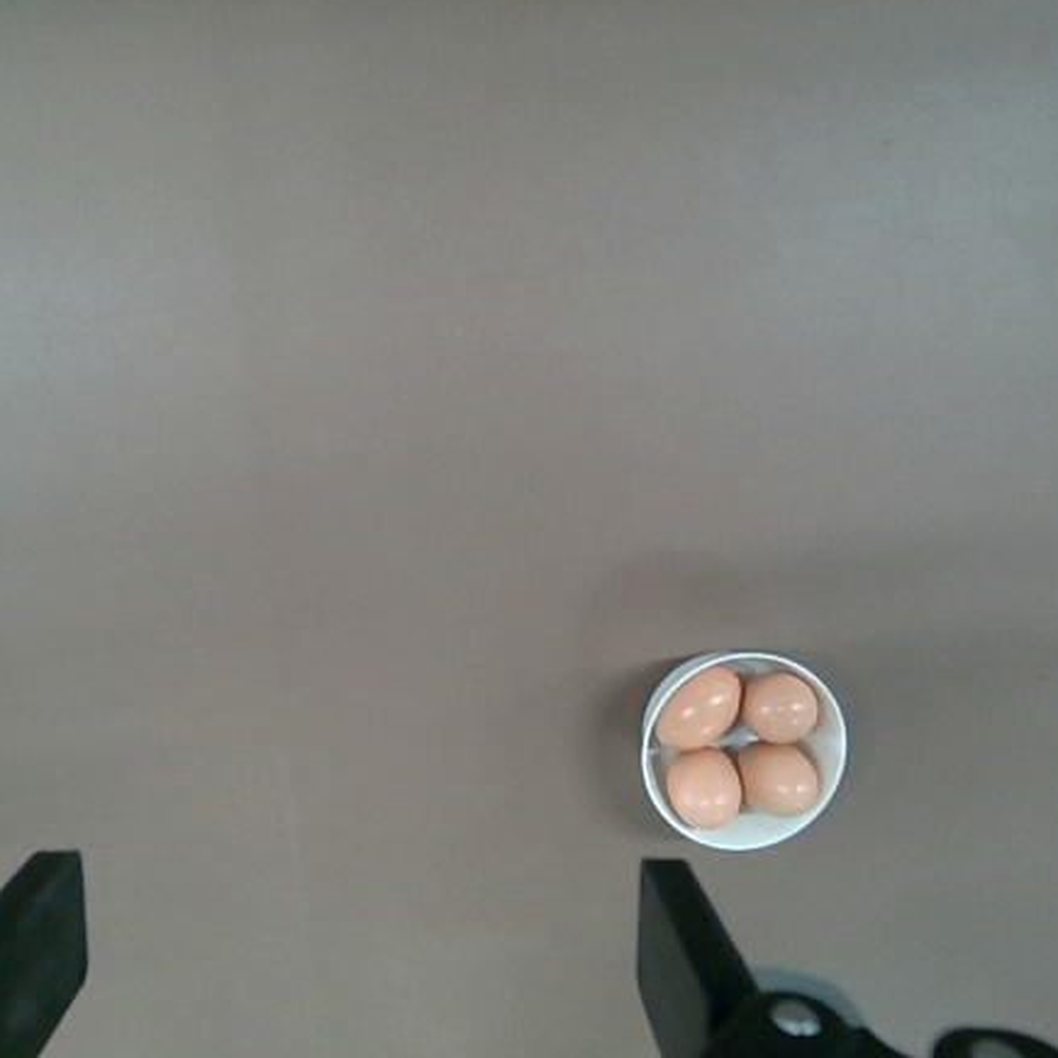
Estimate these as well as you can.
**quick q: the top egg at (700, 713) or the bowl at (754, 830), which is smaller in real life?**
top egg

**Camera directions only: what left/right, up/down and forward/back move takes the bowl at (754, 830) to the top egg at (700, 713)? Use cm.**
left 3.5 / up 7.1 / back 1.1

